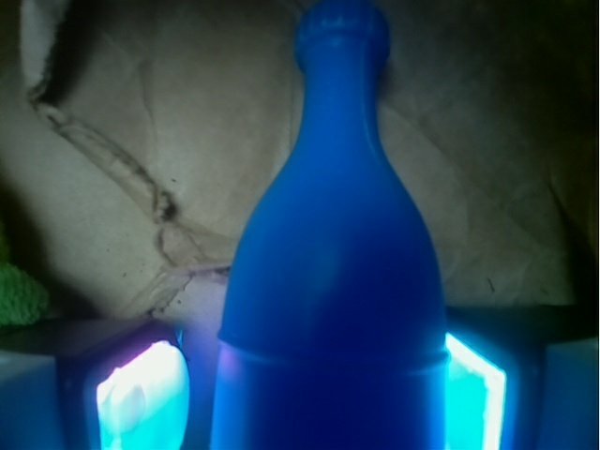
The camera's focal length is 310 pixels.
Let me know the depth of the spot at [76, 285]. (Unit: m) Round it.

Around 0.06 meters.

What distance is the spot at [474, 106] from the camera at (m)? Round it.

Around 0.06 meters.

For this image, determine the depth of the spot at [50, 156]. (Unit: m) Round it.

Around 0.06 meters.

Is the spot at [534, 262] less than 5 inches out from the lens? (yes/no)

Yes.

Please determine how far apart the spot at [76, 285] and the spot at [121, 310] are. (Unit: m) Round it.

Around 0.01 meters.

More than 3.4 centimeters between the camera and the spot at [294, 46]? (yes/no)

Yes.

